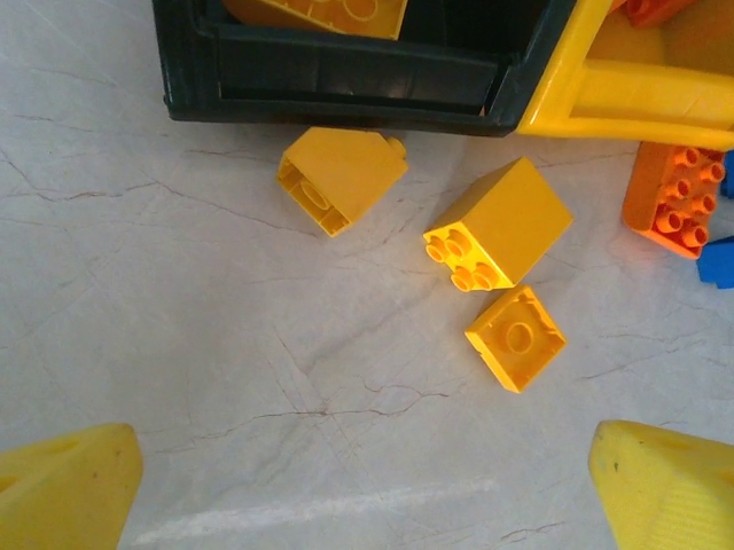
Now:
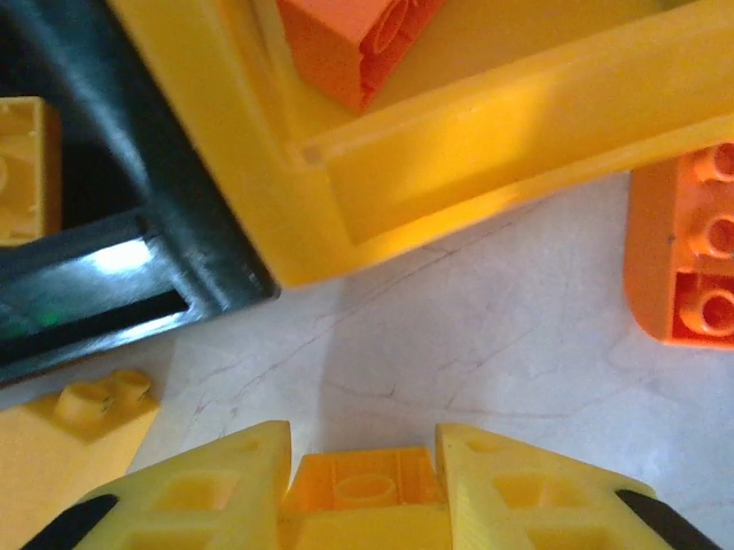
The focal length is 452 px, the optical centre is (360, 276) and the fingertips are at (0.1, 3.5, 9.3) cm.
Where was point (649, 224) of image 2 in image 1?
[645, 179]
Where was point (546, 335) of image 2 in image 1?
[583, 225]
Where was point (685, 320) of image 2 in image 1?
[658, 224]
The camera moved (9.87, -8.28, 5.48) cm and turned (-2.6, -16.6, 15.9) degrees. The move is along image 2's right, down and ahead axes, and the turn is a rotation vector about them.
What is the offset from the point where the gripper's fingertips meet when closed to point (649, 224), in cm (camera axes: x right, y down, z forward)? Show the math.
Match in image 1: (645, 179)
Lens distortion: small
Without the rotation = (645, 179) rotated by (2.6, 16.6, -15.9) degrees = (825, 10)
Parallax in y = 10 - 224 = -214 px
Pixels from centre = 10 - 276 = -266 px
Depth = (focal length * move down - pixels from centre * move ahead) / parallax = (452 * (-8.28) - (-266) * 5.48) / (-214) = (-3742.56 - (-1457.68)) / (-214) = -2284.88 / (-214) = 10.7 cm
Right of the camera = (x - centre x) * depth / focal length = (649 - 360) * 10.7 / 452 = 6.8 cm
Down from the camera = (y - centre y) * depth / focal length = (224 - 276) * 10.7 / 452 = -1.2 cm
Offset = (right, down, depth) - fingertips = (6.8, -1.2, 10.7) - (0.1, 3.5, 9.3) = (6.7, -4.7, 1.4) cm
Between the fingers? no
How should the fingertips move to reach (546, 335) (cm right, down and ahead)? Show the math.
Match in image 1: (583, 225)
Lens distortion: small
Without the rotation = (583, 225) rotated by (2.6, 16.6, -15.9) degrees = (748, 97)
Parallax in y = 97 - 335 = -238 px
Pixels from centre = 97 - 276 = -179 px
Depth = (focal length * move down - pixels from centre * move ahead) / parallax = (452 * (-8.28) - (-179) * 5.48) / (-238) = (-3742.56 - (-980.92)) / (-238) = -2761.64 / (-238) = 11.6 cm
Right of the camera = (x - centre x) * depth / focal length = (546 - 360) * 11.6 / 452 = 4.8 cm
Down from the camera = (y - centre y) * depth / focal length = (335 - 276) * 11.6 / 452 = 1.5 cm
Offset = (right, down, depth) - fingertips = (4.8, 1.5, 11.6) - (0.1, 3.5, 9.3) = (4.7, -2.0, 2.3) cm
Between the fingers? no
